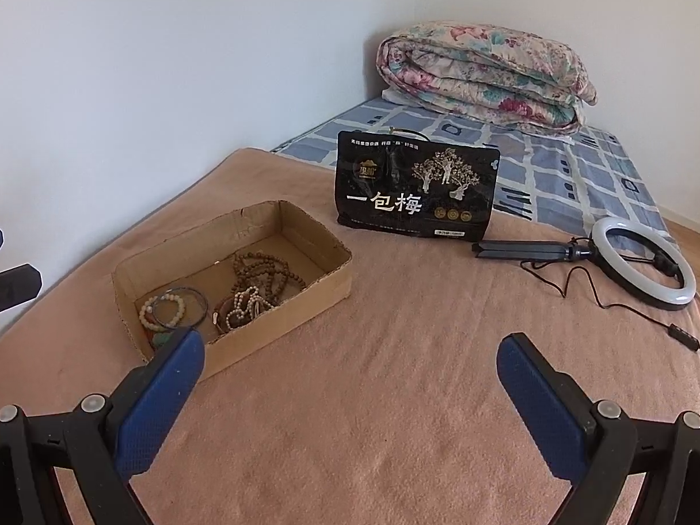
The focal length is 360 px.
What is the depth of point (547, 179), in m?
0.77
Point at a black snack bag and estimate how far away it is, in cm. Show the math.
Pixel: (394, 183)
Opposite edges: (336, 175), (493, 197)
Size in pixels = √((493 − 336)² + (197 − 175)²) = 159 px
True size ≈ 23.5 cm
Depth = focal length × true size ÷ size in pixels = 360 × 23.5 ÷ 159 = 53.2 cm
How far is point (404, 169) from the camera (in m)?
0.50
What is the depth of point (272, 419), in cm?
29.6
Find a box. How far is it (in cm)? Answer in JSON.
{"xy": [195, 259], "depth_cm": 44.4}
